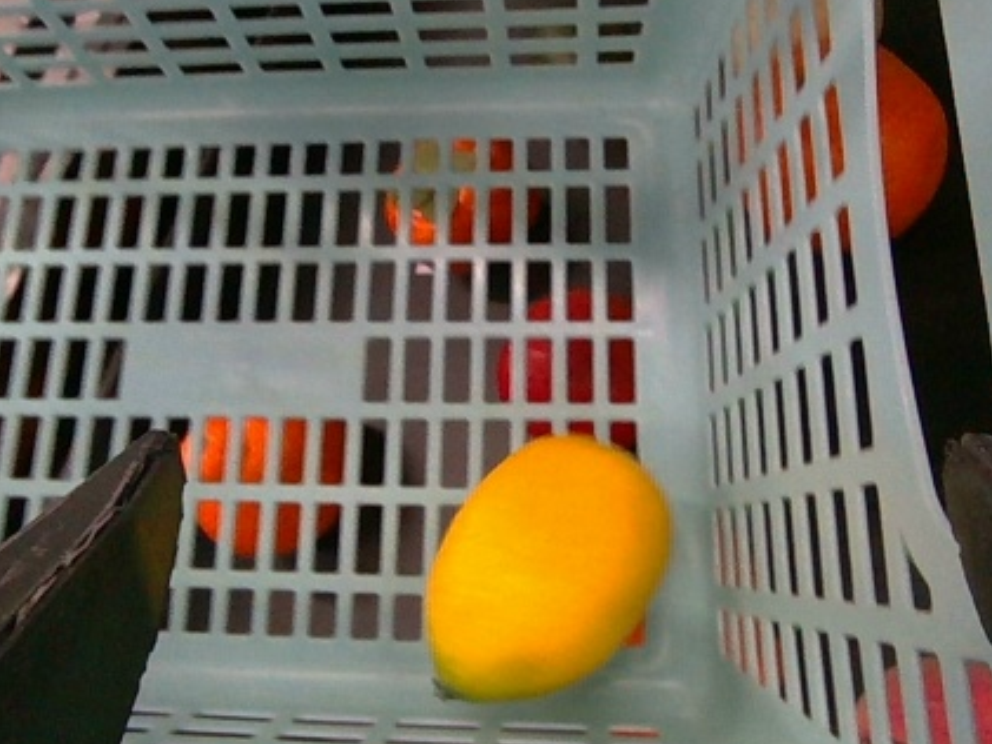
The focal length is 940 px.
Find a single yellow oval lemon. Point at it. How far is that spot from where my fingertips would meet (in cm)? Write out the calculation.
Where the fingertips would meet: at (554, 469), depth ≈ 10.0 cm
Single yellow oval lemon: at (547, 561), depth ≈ 26.5 cm
Ahead = object depth − fingertip depth = 26.5 − 10.0 = 16.5 cm
Right of the fingertips ≈ 1.1 cm
Down from the fingertips ≈ 6.3 cm
Total distance = √(ahead² + right² + down²) = √(16.5² + 1.1² + 6.3²) = 17.7 cm
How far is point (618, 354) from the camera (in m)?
0.334
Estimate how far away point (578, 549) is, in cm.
26.6
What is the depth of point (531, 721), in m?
0.283
